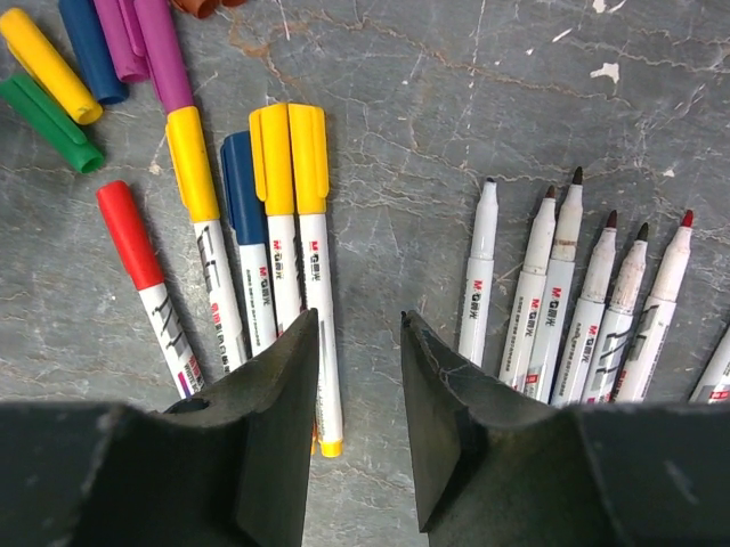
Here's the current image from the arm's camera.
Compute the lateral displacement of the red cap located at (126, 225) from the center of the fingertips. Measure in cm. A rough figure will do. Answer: 9 to the left
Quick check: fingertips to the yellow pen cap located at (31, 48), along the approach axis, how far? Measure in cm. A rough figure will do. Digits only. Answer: 8
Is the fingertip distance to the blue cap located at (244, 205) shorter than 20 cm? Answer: Yes
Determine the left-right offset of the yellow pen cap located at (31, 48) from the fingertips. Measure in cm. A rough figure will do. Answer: 12 to the left
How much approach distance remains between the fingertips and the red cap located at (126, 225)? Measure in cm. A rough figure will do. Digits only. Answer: 4
